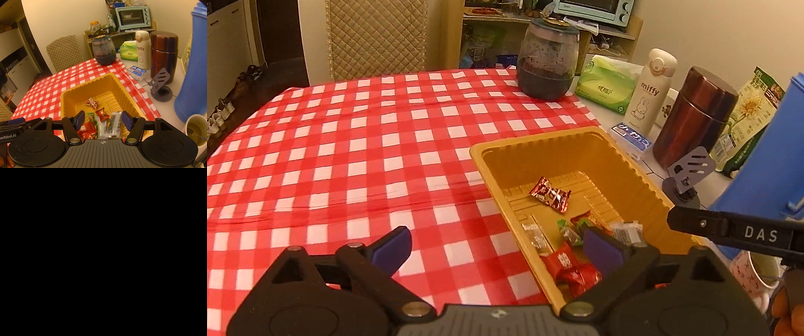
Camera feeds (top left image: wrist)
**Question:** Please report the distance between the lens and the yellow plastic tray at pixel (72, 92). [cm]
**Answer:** 35.3

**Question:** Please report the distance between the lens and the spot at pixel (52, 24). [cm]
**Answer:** 98.7

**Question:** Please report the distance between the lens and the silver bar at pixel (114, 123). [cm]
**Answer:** 24.7

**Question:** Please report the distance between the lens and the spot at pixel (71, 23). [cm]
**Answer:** 104.5

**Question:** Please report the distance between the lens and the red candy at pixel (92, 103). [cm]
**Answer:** 34.2

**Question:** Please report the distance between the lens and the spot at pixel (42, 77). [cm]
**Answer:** 260.2

